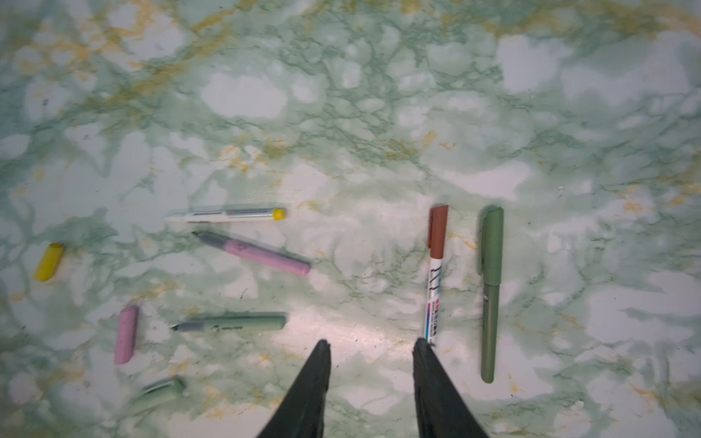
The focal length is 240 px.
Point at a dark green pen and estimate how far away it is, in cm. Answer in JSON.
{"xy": [493, 221], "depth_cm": 19.0}
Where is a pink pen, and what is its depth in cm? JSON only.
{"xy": [234, 247], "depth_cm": 22.8}
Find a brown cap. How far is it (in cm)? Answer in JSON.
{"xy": [439, 212], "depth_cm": 19.7}
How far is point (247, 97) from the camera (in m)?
0.222
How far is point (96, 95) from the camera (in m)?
0.245
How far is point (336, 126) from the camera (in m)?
0.213
